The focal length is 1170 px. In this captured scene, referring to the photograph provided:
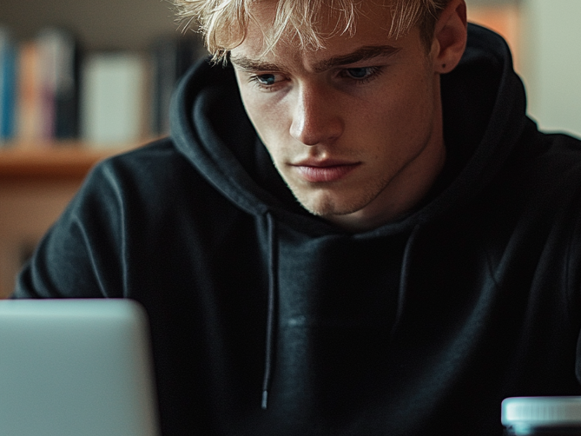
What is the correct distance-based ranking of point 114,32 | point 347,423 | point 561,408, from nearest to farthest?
point 561,408, point 347,423, point 114,32

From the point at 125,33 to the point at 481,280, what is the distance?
1697 millimetres

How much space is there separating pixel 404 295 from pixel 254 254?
0.65 ft

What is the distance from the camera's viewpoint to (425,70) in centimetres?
130

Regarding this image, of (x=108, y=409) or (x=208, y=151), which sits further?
(x=208, y=151)

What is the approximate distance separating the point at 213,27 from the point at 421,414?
0.47 m

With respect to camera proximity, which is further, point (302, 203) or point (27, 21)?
point (27, 21)

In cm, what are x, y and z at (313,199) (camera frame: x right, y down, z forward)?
(3, -2, 127)

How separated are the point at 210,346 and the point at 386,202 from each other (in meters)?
0.26

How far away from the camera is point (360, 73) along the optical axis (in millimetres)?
1236

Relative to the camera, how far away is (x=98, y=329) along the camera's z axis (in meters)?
0.68

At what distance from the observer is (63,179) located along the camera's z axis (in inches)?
110

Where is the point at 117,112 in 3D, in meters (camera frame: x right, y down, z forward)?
(-0.38, -0.23, 2.59)

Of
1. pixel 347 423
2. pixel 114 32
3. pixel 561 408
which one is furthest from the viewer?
pixel 114 32

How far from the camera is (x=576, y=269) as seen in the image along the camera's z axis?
1.26 m

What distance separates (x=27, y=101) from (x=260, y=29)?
1529 mm

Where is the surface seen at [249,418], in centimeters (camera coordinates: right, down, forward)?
(-5, 22, 131)

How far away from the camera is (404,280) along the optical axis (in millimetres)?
1297

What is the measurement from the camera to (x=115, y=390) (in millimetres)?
683

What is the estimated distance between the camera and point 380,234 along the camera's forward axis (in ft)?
4.31

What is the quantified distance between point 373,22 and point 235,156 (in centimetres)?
27

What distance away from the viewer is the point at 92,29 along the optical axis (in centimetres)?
281

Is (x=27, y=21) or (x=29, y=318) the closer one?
(x=29, y=318)
